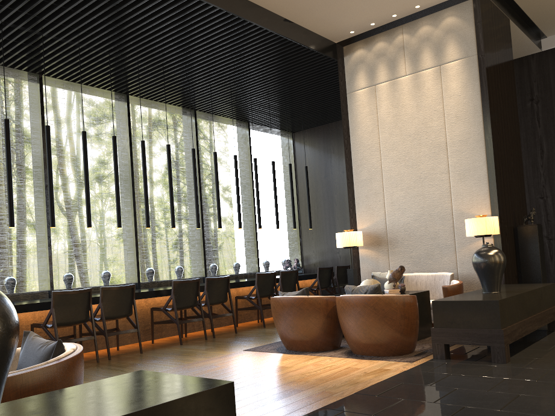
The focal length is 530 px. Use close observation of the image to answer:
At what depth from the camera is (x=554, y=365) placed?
4.13 meters

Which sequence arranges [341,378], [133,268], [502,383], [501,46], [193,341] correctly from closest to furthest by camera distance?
[502,383], [341,378], [193,341], [501,46], [133,268]

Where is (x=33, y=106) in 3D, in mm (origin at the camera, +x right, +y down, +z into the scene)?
(-3539, -1463, 7789)

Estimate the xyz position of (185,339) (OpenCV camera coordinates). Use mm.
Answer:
(-1255, 1799, 7193)

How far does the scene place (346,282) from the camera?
32.7ft

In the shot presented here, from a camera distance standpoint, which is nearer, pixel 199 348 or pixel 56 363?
pixel 56 363

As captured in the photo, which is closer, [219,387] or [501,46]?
[219,387]

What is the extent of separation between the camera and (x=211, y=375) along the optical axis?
4612 mm

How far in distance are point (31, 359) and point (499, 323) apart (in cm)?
351

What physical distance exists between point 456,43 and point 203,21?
322cm

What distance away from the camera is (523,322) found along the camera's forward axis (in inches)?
188

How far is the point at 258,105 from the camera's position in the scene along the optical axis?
400 inches

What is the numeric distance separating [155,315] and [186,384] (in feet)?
18.7

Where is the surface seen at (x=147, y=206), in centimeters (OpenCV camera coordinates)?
(-185, -2, 759)

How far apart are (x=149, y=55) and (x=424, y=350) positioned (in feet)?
17.7

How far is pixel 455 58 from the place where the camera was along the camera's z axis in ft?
23.1

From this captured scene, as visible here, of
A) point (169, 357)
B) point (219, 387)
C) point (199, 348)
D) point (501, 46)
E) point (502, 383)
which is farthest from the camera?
point (501, 46)

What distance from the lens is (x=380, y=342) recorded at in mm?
4895

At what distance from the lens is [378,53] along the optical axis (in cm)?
774

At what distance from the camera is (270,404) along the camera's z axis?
3544 millimetres

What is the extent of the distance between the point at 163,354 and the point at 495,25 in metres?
5.96

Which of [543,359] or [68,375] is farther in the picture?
[543,359]

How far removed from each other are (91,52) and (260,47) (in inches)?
89.6
